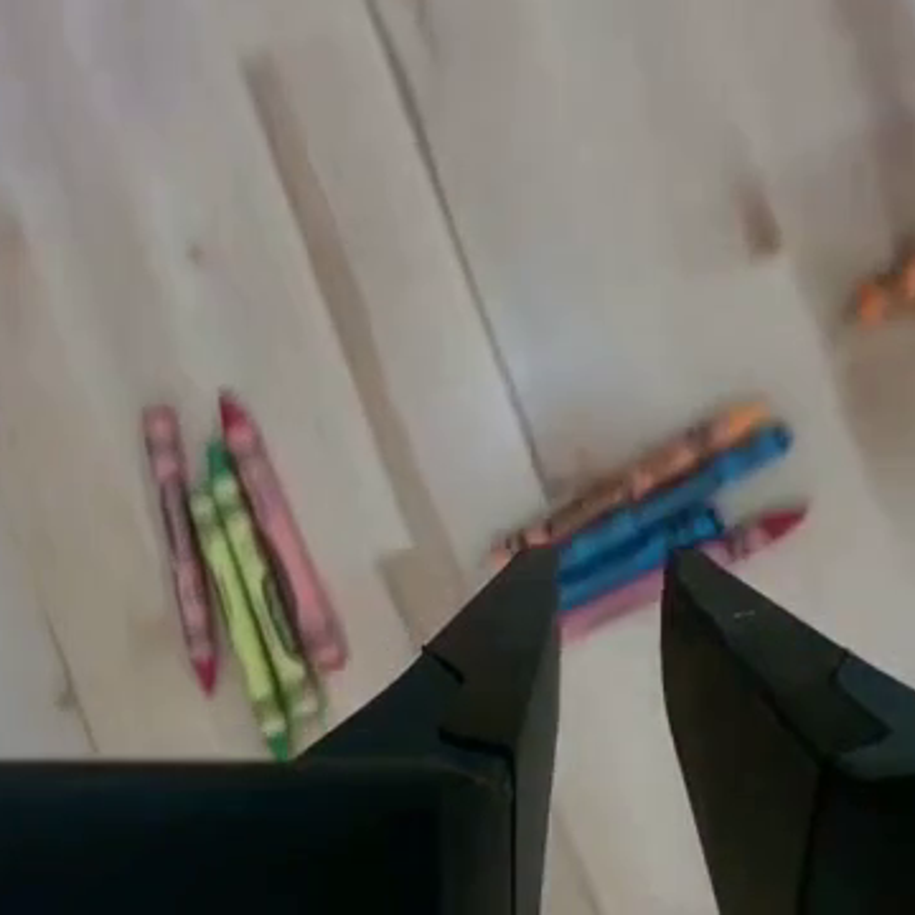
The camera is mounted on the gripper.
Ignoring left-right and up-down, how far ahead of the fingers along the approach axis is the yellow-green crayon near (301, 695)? Approximately 12cm.
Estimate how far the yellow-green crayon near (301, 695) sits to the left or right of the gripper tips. Left by 9cm.
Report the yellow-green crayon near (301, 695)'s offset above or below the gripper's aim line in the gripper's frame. Down by 10cm.
